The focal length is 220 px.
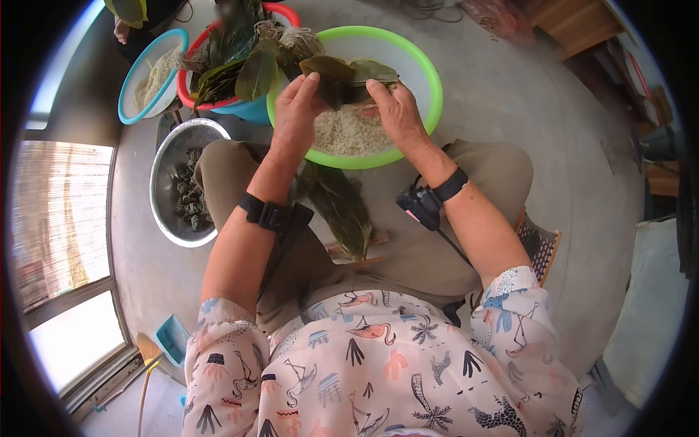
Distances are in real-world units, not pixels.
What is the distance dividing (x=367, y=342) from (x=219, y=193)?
288 millimetres

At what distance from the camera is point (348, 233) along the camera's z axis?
2.615 ft

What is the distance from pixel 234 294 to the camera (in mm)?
248

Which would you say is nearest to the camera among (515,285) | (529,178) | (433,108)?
(515,285)

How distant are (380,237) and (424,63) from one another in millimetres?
568

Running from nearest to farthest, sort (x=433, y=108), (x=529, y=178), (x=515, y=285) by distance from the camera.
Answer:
(x=515, y=285)
(x=529, y=178)
(x=433, y=108)

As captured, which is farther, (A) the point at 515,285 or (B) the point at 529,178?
(B) the point at 529,178

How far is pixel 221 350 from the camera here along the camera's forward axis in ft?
0.59

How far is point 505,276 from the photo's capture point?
24.7 centimetres

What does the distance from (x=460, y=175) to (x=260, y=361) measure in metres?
0.35

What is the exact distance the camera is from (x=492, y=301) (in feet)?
0.73

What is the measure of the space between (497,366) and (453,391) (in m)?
0.06

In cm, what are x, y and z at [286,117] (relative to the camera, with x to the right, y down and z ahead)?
(-8.9, -13.6, 25.9)

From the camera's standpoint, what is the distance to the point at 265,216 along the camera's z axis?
0.889 ft

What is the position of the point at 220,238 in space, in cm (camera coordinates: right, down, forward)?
(-17.6, 2.2, 25.5)

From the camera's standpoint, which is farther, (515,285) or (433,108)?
(433,108)

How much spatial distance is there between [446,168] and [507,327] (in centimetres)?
21.3

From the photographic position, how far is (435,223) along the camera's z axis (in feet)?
0.98

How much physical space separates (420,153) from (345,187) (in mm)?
516

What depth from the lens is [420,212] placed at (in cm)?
29.8

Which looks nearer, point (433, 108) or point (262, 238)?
point (262, 238)

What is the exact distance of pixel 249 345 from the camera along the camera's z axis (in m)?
0.21

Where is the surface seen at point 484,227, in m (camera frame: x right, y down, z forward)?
(0.167, 0.007, 0.255)
